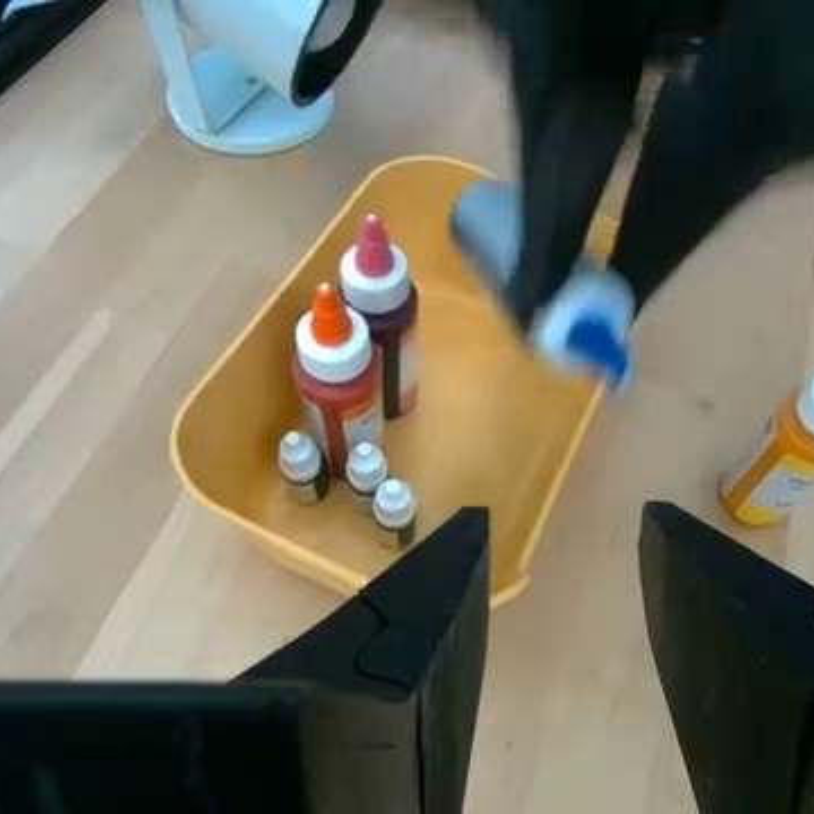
Prompt: my fingertips and the orange tray at x=238, y=408: how far apart?
(1) 8.4 centimetres
(2) 13.6 centimetres
(3) 22.1 centimetres
(4) 5.2 centimetres
Response: (3)

